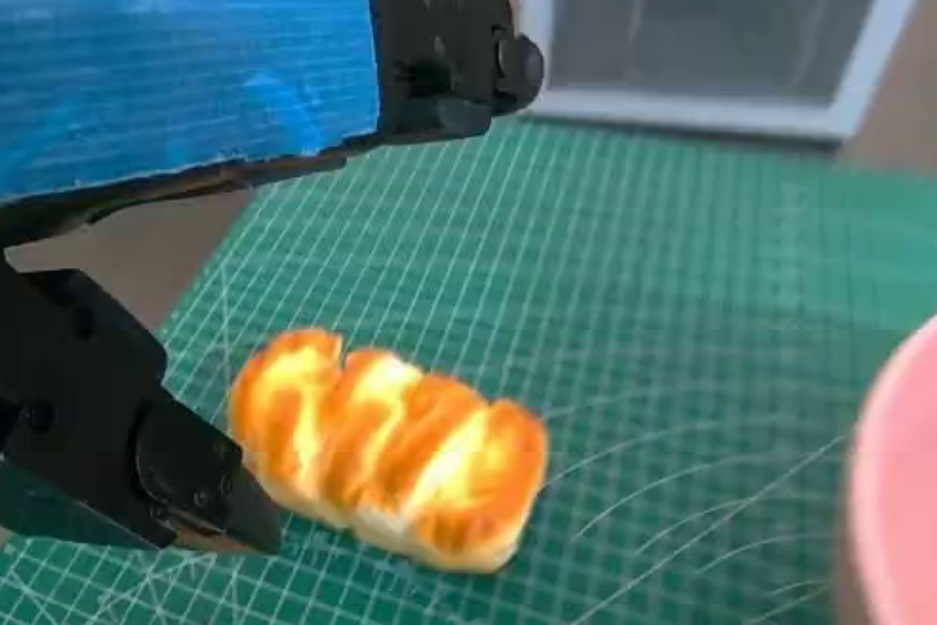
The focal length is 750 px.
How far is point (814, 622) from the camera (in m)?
0.229
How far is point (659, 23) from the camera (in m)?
1.323
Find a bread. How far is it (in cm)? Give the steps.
Location: (381, 448)
Edges: (232, 387), (530, 509)
Size in pixels = √((530 − 232)² + (509 − 387)²) = 322 px
True size ≈ 10.9 cm
Distance from the camera = focal length × true size ÷ size in pixels = 750 × 10.9 ÷ 322 = 25.4 cm
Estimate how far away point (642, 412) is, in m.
0.286
